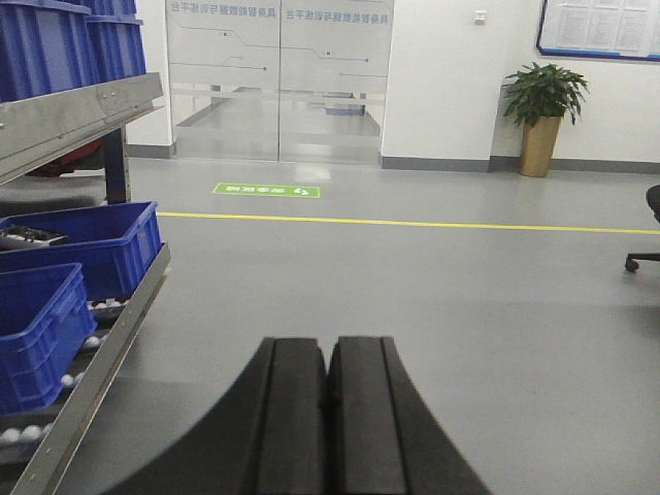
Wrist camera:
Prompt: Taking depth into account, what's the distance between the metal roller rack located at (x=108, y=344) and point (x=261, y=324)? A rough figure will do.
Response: ~84 centimetres

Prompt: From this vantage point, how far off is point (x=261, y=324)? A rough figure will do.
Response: ~189 centimetres

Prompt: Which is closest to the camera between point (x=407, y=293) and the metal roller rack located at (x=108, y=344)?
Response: the metal roller rack located at (x=108, y=344)

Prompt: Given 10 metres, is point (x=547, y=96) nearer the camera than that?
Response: yes

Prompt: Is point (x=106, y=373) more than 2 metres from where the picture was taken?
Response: no

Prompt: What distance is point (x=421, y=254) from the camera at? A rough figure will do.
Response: ~261 centimetres

